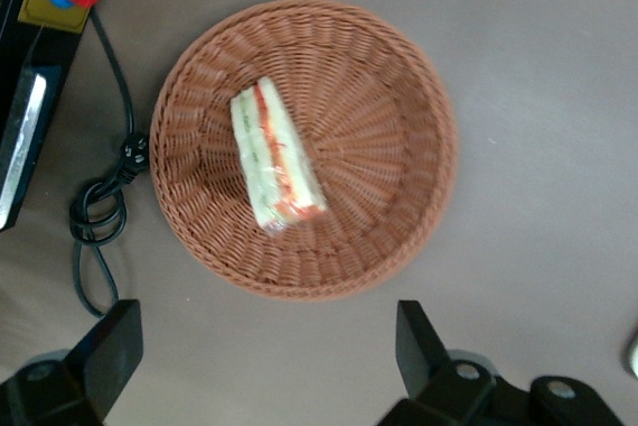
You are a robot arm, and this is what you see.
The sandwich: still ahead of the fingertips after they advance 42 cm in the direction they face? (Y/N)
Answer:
N.
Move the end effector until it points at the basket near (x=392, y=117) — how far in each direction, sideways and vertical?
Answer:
I'd say 10.3 cm to the right and 5.6 cm up.
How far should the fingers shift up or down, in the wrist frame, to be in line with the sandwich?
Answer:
Offset is 1.8 cm up.
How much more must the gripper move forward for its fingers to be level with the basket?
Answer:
Looks like 29.2 cm.
